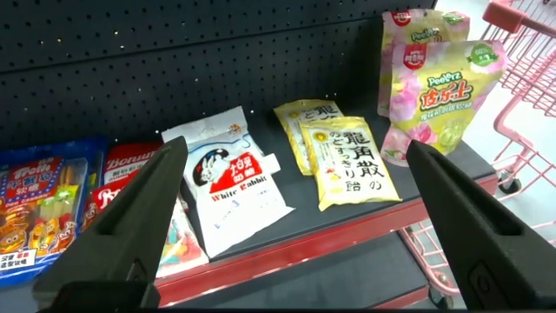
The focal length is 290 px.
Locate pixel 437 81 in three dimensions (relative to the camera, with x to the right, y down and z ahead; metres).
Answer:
(0.236, -0.120, 0.421)

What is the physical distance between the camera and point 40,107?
1.481 feet

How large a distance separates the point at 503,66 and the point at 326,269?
1.910 feet

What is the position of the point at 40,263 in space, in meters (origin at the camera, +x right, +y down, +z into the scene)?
(-0.295, 0.125, 0.356)

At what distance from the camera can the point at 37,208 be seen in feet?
1.329

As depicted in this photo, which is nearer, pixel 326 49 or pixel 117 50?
pixel 117 50

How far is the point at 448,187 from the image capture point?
99mm

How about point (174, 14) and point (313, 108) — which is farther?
point (313, 108)

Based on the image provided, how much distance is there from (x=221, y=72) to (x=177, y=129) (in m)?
0.132

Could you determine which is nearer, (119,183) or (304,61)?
(119,183)

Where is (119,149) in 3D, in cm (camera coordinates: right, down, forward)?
(-29.1, -2.5, 52.5)

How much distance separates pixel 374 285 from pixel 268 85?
56.8cm

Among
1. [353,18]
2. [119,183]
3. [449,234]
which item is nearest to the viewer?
[449,234]

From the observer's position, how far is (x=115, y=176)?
0.465 m

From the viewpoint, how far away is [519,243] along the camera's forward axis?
0.251ft

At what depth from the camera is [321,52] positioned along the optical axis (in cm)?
54.7

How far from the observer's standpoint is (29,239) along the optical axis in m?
0.374

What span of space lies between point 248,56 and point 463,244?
481mm

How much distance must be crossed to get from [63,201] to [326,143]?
414 mm

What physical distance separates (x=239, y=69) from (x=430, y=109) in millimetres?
327

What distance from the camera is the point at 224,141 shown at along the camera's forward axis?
474 mm

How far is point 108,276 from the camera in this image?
0.068 meters

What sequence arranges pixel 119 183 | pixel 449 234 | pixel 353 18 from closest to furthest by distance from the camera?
pixel 449 234
pixel 119 183
pixel 353 18
